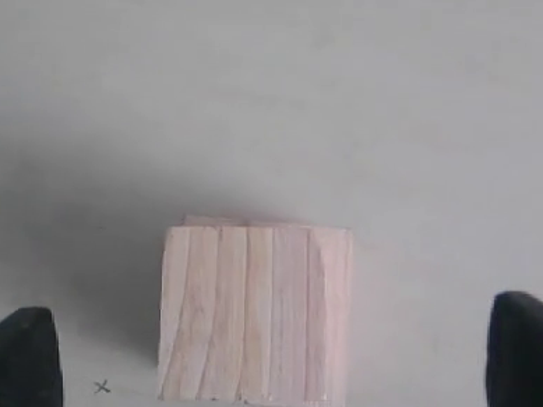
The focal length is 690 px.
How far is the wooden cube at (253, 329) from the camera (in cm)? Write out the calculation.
True size ~ 6.1 cm
Edge pixels: (249, 402), (261, 225)
Size in the image = sqrt((261 - 249)**2 + (402 - 225)**2) = 177 px
Distance from the camera = focal length * true size / size in the image = 690 * 6.1 / 177 = 23.8 cm
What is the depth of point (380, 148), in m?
0.395
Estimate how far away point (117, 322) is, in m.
0.385
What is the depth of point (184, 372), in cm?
24.2
